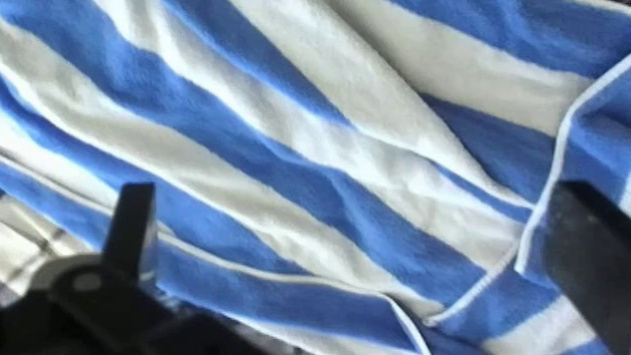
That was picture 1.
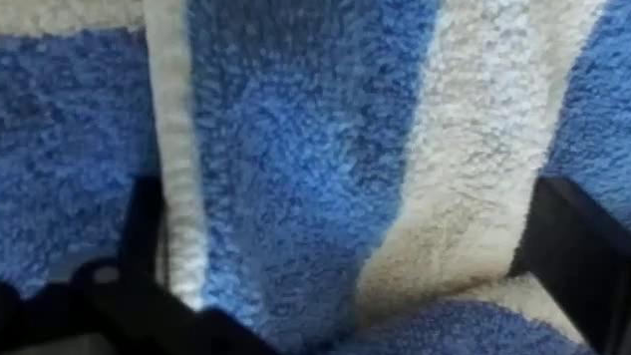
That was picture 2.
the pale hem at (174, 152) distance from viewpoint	14 cm
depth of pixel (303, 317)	18 cm
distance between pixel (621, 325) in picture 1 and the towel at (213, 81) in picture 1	55 cm
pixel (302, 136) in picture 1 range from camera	70 cm
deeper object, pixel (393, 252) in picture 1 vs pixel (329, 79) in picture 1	pixel (393, 252) in picture 1
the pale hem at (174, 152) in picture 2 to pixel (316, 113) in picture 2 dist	3 cm
